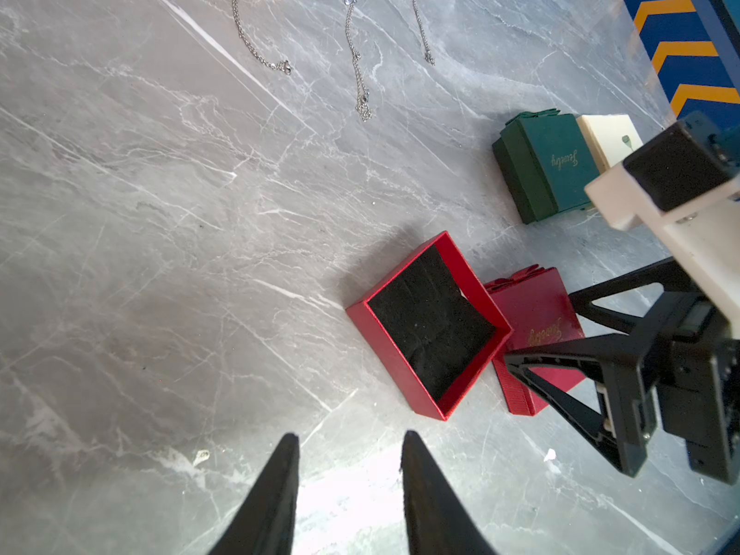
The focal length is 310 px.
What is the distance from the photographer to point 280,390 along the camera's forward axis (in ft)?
0.59

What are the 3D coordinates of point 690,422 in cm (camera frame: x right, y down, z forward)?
(14.7, 6.2, 15.3)

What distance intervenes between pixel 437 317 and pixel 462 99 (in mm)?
215

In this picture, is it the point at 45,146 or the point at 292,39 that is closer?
the point at 45,146

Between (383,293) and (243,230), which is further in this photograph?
(383,293)

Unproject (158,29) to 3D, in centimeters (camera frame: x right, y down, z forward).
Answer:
(-14.1, -15.4, 19.6)

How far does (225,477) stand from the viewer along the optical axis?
0.16 metres

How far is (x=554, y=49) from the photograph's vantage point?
16.11 inches

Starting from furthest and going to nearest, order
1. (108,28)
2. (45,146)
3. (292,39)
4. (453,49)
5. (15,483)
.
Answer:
1. (453,49)
2. (292,39)
3. (108,28)
4. (45,146)
5. (15,483)

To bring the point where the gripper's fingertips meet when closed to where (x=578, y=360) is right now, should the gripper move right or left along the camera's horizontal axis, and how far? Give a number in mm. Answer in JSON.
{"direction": "right", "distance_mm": 116}

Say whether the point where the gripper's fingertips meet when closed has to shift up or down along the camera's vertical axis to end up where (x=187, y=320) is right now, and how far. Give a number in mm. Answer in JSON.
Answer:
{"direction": "up", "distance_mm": 26}

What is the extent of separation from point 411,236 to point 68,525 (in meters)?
0.24

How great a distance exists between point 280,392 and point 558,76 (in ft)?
1.53

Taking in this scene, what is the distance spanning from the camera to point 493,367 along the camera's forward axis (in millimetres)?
249

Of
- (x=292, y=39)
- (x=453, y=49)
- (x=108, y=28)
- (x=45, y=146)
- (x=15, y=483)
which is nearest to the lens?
(x=15, y=483)

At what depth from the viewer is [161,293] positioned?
0.538 ft

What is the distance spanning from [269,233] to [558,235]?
28.0 cm

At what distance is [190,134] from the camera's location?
0.19 meters

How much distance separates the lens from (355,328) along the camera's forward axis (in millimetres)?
207

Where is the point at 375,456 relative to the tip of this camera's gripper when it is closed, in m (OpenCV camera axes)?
(0.008, 0.055, 0.098)

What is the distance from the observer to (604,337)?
0.17 metres

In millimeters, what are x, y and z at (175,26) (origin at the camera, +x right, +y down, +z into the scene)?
(-133, -160, 202)

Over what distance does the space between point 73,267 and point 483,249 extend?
0.28 metres

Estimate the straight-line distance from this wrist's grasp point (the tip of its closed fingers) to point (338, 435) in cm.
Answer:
10.1

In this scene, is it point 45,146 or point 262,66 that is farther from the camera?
point 262,66

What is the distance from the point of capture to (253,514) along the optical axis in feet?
0.21

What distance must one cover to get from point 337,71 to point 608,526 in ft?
1.32
